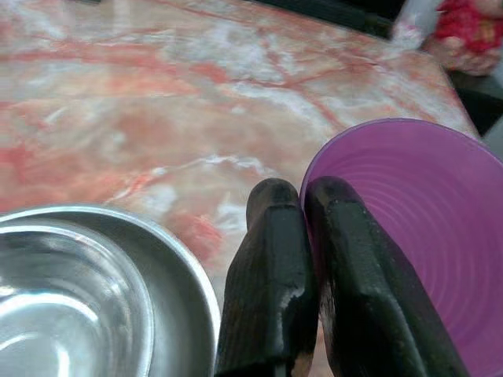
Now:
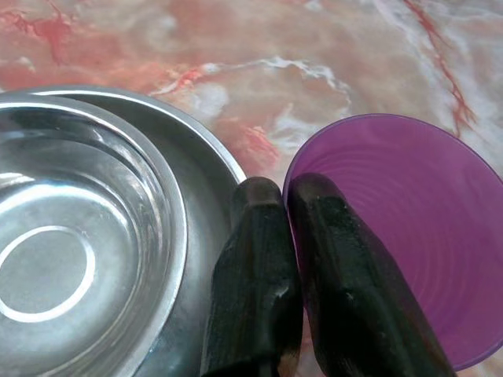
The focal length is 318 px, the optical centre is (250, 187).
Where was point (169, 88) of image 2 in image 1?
[124, 193]
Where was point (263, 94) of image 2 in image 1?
[205, 187]
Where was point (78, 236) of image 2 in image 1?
[50, 339]
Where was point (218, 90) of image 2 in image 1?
[167, 189]
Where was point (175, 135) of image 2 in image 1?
[133, 234]
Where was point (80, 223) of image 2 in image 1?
[51, 327]
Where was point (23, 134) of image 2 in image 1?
out of view
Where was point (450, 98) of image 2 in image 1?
hidden
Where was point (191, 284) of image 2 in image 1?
[159, 365]
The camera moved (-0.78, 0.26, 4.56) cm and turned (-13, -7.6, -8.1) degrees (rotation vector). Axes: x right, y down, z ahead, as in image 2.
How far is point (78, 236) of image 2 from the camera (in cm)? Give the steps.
Same point in image 1: (50, 339)
Lens distortion: small
Without the rotation = (50, 339) rotated by (13, 7.6, 8.1) degrees = (103, 228)
Disparity in x = 103 - 78 = 25 px
Pixels from centre = 103 - 250 = -147 px
Depth = (focal length × move right - pixels from centre × move ahead) / disparity = (318 × (-0.78) - (-147) × 4.56) / 25 = (-248.04 - (-670.32)) / 25 = 422.28 / 25 = 16.9 cm
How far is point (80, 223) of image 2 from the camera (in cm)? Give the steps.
Same point in image 1: (51, 327)
Lens distortion: small
Without the rotation = (51, 327) rotated by (13, 7.6, 8.1) degrees = (104, 219)
Disparity in x = 104 - 80 = 24 px
Pixels from centre = 104 - 250 = -146 px
Depth = (focal length × move right - pixels from centre × move ahead) / disparity = (318 × (-0.78) - (-146) × 4.56) / 24 = (-248.04 - (-665.76)) / 24 = 417.72 / 24 = 17.4 cm
